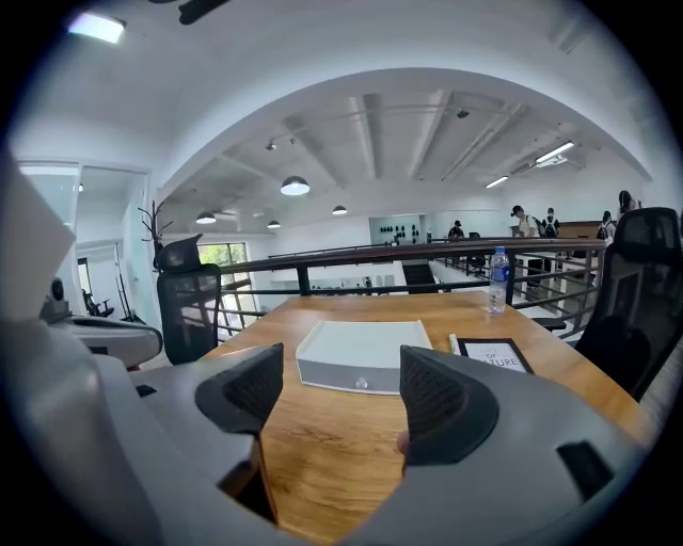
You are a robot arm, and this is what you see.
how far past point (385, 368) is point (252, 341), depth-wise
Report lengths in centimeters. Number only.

21

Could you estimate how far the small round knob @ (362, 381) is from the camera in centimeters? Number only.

25

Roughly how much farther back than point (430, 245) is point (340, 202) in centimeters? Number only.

504

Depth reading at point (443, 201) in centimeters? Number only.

488

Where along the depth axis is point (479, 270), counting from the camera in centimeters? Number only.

301

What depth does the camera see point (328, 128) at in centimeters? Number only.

285

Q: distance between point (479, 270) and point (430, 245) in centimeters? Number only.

345

